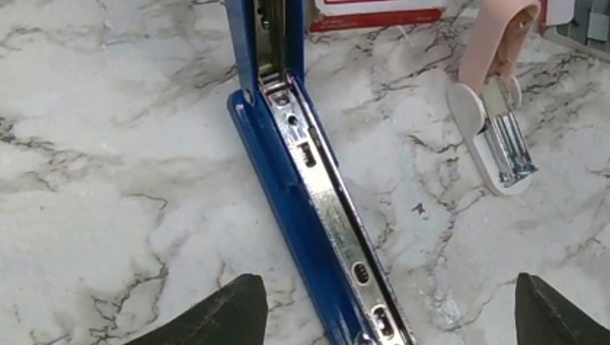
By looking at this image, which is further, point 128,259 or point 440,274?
point 440,274

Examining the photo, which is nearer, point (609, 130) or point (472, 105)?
point (472, 105)

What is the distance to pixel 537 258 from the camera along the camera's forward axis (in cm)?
32.3

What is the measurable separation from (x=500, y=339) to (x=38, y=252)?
215mm

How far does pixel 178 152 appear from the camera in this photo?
0.28m

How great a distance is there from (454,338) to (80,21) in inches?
8.65

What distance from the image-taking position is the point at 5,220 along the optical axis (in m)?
0.26

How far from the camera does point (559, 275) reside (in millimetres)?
326

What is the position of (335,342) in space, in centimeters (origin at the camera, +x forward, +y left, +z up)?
(28.4, -1.4, -7.7)

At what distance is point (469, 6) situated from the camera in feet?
1.07

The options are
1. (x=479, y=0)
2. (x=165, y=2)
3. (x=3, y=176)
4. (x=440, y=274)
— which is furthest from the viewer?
(x=479, y=0)

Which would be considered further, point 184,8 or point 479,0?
point 479,0

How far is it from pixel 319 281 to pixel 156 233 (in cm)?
7.1

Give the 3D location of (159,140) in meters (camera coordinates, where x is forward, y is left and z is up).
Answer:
(0.281, 0.059, 0.013)

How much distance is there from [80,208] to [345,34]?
140 mm

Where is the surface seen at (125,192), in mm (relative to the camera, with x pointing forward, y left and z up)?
(275, 72, -9)

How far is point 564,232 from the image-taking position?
329 millimetres

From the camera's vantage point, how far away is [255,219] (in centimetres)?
28.8

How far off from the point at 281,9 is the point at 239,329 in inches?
5.66

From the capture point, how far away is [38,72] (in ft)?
0.89

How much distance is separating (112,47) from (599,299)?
276mm

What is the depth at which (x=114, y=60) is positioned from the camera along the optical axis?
10.99 inches

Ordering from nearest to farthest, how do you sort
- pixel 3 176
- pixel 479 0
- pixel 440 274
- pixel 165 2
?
pixel 3 176
pixel 165 2
pixel 440 274
pixel 479 0
